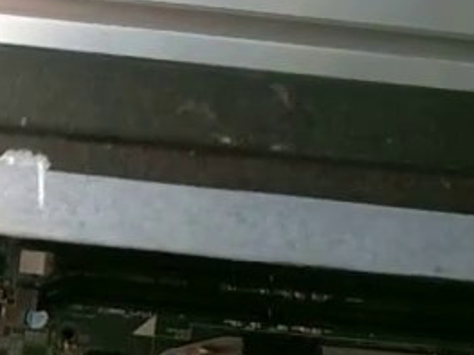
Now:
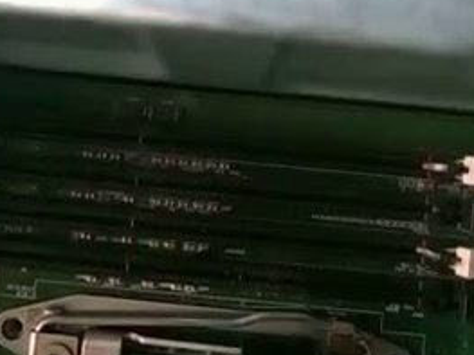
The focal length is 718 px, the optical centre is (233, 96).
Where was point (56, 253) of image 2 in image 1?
[208, 302]
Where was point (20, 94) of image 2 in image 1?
hidden
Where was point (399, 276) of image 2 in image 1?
out of view
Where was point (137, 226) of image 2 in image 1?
[274, 280]
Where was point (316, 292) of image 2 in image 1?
[419, 334]
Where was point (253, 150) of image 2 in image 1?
hidden
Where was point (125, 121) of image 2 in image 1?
hidden
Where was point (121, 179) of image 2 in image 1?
hidden
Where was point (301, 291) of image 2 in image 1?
[407, 332]
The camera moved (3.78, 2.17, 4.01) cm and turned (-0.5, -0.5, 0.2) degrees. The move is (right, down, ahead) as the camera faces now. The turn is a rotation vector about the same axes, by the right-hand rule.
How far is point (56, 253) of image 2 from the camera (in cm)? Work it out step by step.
In image 1: (208, 302)
Lens distortion: small
With the camera's turn undone = (208, 302) rotated by (0.5, 0.5, -0.2) degrees = (215, 295)
Parallax in x = 215 - 56 = 159 px
Pixels from centre = 215 - 233 = -18 px
Depth = (focal length · move right - pixels from centre · move ahead) / parallax = (718 · 3.78 - (-18) · 4.01) / 159 = (2714.04 - (-72.18)) / 159 = 2786.22 / 159 = 17.5 cm
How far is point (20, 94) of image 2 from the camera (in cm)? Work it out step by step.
In image 1: hidden, so can't triangulate
Depth by eye ≈ 17.8 cm
